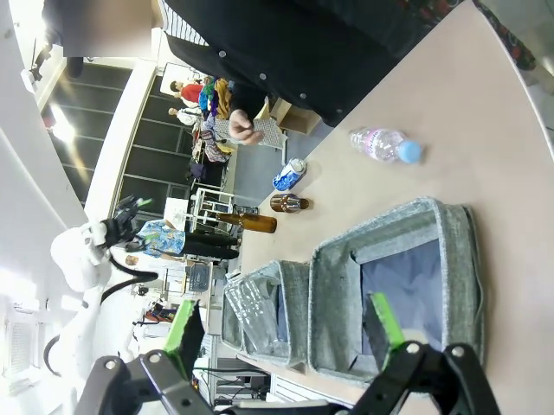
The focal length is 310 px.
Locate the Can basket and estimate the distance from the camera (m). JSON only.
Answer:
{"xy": [459, 260], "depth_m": 0.284}

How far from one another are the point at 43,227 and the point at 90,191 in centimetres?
268.9

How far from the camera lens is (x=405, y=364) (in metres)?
0.089

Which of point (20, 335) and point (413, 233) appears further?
point (20, 335)

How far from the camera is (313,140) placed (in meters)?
2.872

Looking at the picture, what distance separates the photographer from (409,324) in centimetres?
39.5

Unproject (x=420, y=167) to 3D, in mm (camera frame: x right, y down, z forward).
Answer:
(216, -70, 437)

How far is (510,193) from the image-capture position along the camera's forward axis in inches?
11.24

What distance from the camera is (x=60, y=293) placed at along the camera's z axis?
3.256 metres

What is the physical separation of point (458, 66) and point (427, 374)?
1.470 feet

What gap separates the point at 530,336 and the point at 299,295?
1.418 ft

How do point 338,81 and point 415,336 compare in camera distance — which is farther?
point 338,81

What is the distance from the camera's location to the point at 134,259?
16.205ft

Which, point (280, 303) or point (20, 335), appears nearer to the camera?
point (280, 303)

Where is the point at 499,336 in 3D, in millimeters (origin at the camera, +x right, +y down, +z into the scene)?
(244, 136, 263)

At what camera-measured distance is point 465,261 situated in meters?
0.287

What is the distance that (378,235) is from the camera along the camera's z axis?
0.458m

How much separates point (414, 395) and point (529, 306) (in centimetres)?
20.8
